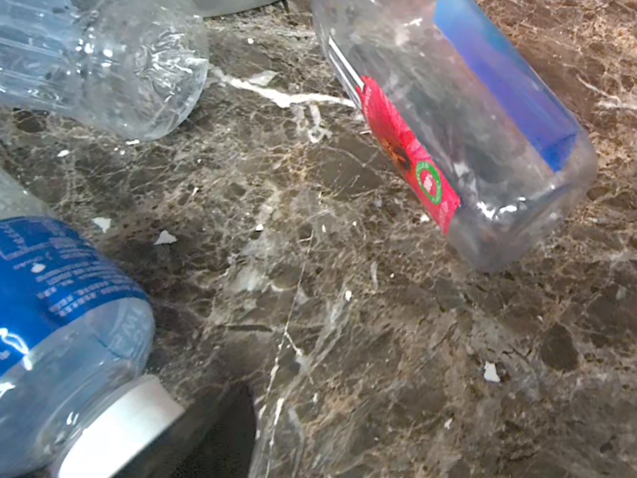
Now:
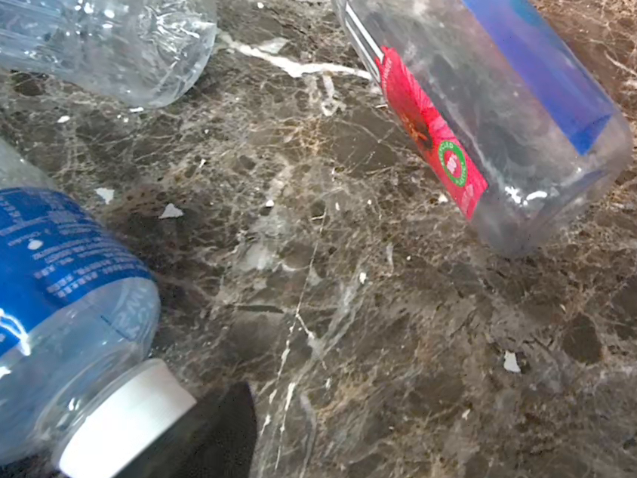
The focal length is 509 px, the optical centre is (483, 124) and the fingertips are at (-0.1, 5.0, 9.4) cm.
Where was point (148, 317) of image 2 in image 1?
[142, 338]
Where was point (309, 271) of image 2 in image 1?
[297, 291]
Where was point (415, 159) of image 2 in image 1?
[398, 181]
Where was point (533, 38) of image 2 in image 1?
[502, 64]
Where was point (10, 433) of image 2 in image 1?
[12, 448]
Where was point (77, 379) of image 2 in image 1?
[75, 395]
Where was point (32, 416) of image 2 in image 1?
[32, 432]
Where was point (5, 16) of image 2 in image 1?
[10, 57]
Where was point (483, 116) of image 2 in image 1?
[458, 138]
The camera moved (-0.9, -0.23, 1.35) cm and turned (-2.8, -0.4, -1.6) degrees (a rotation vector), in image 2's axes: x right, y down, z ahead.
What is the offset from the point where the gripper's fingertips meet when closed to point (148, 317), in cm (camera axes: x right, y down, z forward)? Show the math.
Same point in image 1: (142, 338)
Lens distortion: small, but non-square pixels can throw off triangulation
Depth by eye: about 16.8 cm
Right of the camera: about -11.1 cm
Down from the camera: about 5.9 cm
Offset = (right, down, depth) - fingertips = (-11.1, 5.9, 16.8) - (-0.1, 5.0, 9.4) = (-11.0, 0.9, 7.4) cm
Is that point where the fingertips would close? no
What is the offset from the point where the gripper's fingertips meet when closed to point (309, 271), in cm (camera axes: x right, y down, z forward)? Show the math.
Same point in image 1: (297, 291)
Lens distortion: small, but non-square pixels can throw off triangulation
Depth by eye: about 20.5 cm
Right of the camera: about -7.0 cm
Down from the camera: about 5.5 cm
Offset = (right, down, depth) - fingertips = (-7.0, 5.5, 20.5) - (-0.1, 5.0, 9.4) = (-6.9, 0.5, 11.1) cm
Is that point where the fingertips would close? no
